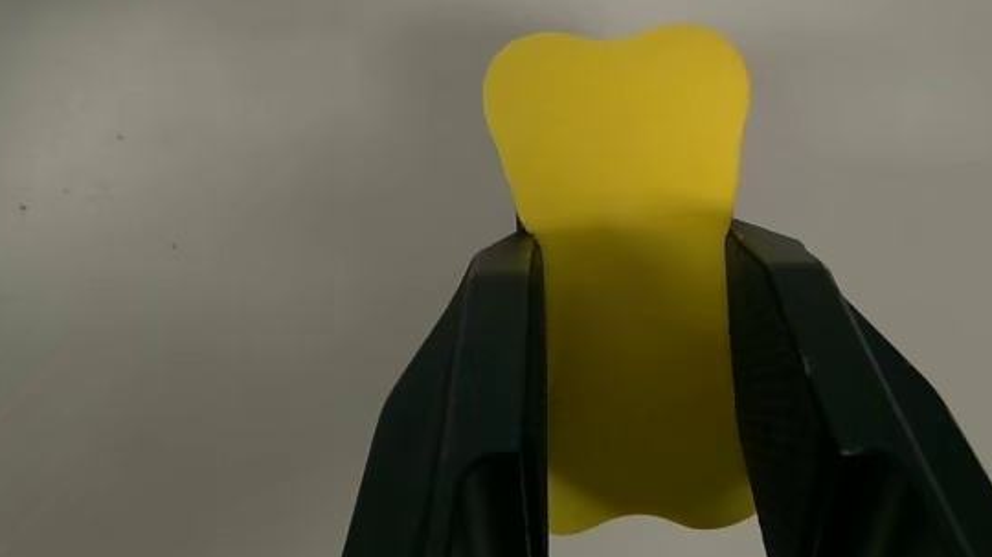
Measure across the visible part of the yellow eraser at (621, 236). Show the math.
Actual size ≈ 6.0 cm
Opposite edges: (614, 39), (631, 513)
Size in pixels = √((631 − 614)² + (513 − 39)²) = 474 px
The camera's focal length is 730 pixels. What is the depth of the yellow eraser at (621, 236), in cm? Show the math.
Depth = focal length × actual size / size in pixels = 730 × 6.0 / 474 = 9.2 cm
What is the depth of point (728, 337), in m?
0.090
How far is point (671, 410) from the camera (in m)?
0.088
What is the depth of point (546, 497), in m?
0.071
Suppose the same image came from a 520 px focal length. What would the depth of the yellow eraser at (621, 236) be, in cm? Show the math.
Depth = focal length × actual size / size in pixels = 520 × 6.0 / 474 = 6.6 cm
